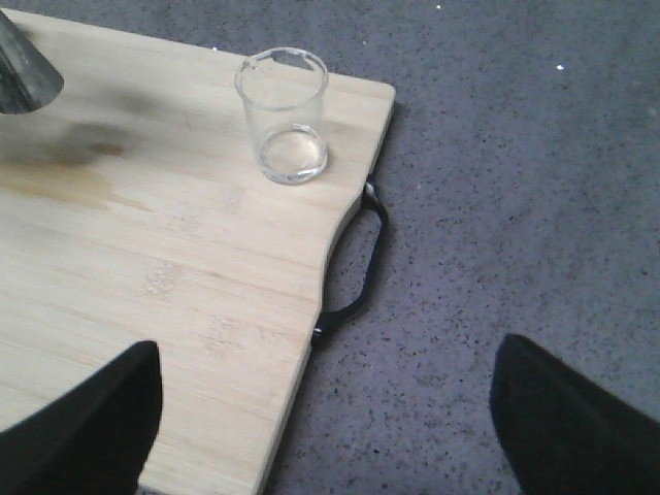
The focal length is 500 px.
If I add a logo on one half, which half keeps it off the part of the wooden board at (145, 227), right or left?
right
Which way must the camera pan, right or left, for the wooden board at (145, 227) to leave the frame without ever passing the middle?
right
